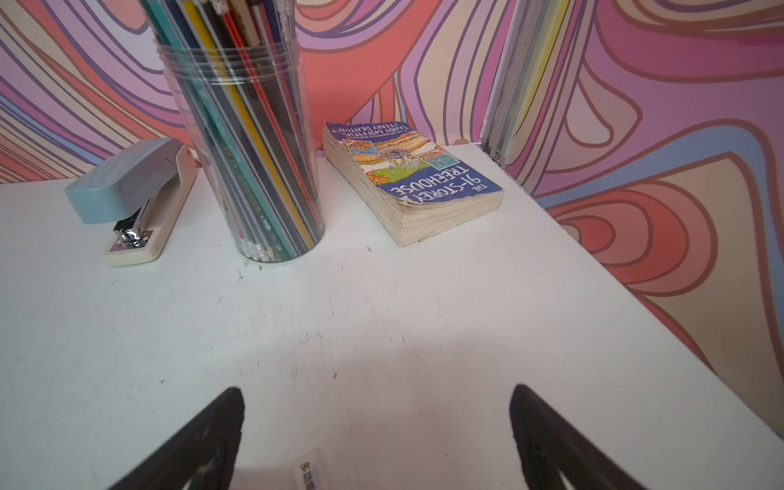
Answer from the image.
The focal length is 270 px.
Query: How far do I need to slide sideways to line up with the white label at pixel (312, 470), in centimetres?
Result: Left 3.5cm.
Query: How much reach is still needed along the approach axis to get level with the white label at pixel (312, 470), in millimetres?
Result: Roughly 15mm.
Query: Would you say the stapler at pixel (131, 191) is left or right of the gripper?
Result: Left.
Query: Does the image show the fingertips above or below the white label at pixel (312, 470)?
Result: Above.
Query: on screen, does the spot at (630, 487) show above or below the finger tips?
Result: Below.
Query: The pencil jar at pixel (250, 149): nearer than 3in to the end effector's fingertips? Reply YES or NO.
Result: NO.
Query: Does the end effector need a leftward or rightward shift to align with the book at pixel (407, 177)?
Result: Right.
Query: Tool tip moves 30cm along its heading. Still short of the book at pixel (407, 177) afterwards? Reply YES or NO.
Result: NO.
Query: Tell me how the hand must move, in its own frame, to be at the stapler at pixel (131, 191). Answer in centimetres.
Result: Left 20.1cm; up 2.5cm; forward 15.1cm.
